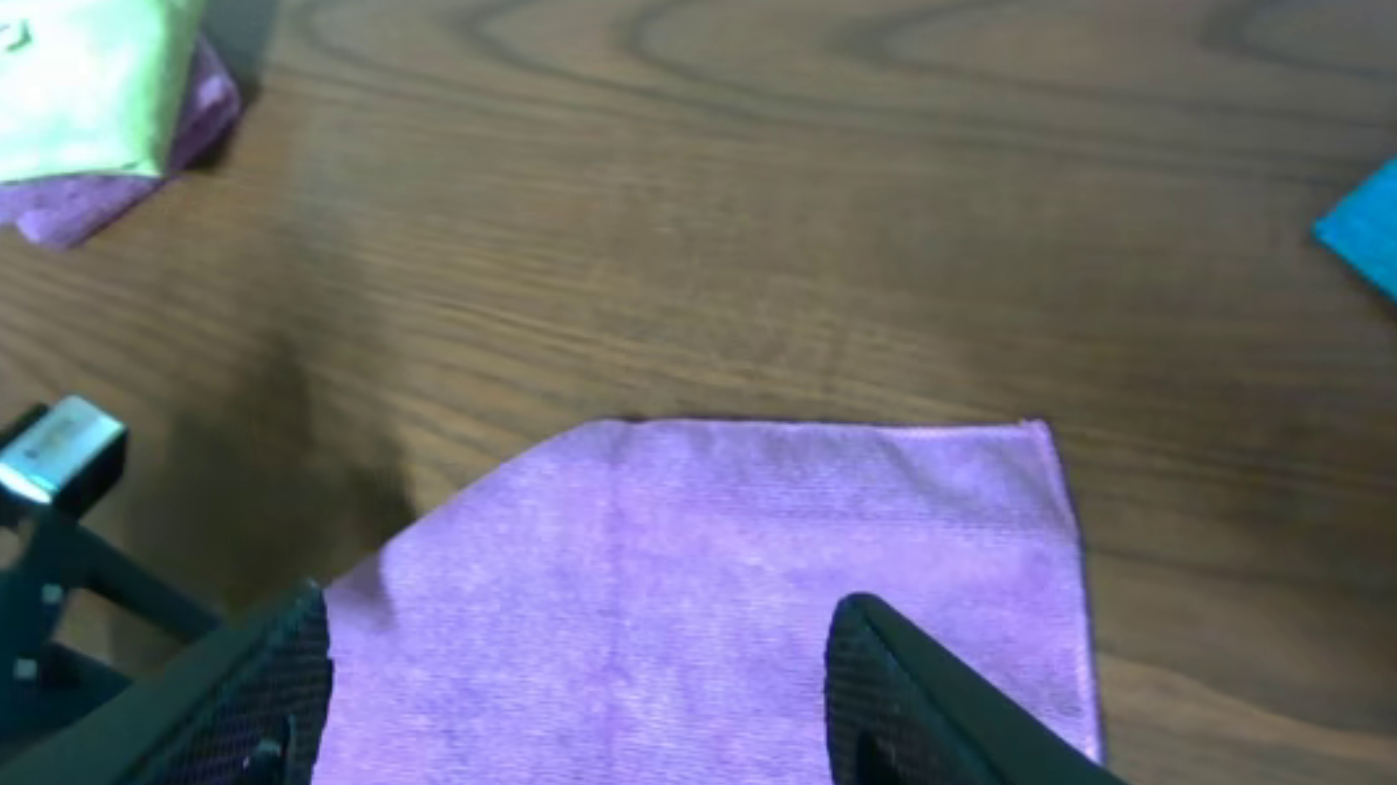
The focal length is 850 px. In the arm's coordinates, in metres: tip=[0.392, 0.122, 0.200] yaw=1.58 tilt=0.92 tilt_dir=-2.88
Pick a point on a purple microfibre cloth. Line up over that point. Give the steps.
Purple microfibre cloth: pixel (579, 626)
Going straight down, the gripper lands at: (776, 721)
Error right in the image ~ -0.066 m
Error up in the image ~ 0.031 m
Image right, in the arm's axes = (cos(yaw), sin(yaw)) = (cos(1.58), sin(1.58)) = (-0.009, 1.000)
Image up, in the arm's axes = (-sin(yaw), cos(yaw)) = (-1.000, -0.009)
Move = error right * image right + error up * image up = -0.066 * (-0.009, 1.000) + 0.031 * (-1.000, -0.009) = (-0.030, -0.066) m
Goal = tip + move = (0.392, 0.122) + (-0.030, -0.066) = (0.362, 0.056) m
Distance to move = sqrt((-0.030)**2 + (-0.066)**2) = 0.072 m
Lined up already (within 0.02 m)? 0.072 >= 0.02, so no
